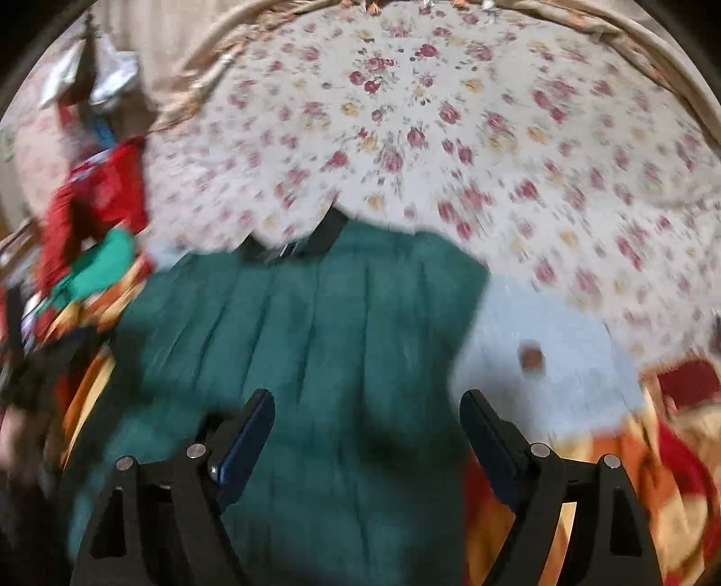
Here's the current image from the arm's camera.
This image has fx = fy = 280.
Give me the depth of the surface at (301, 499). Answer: 6.6 inches.
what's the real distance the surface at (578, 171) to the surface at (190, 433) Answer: 20.5 inches.
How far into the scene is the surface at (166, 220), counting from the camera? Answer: 19.0 inches.
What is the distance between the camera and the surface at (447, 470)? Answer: 7.1 inches.
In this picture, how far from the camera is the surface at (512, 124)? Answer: 9.6 inches.
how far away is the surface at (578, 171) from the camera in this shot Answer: 9.4 inches.
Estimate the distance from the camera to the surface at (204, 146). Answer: 16.5 inches.
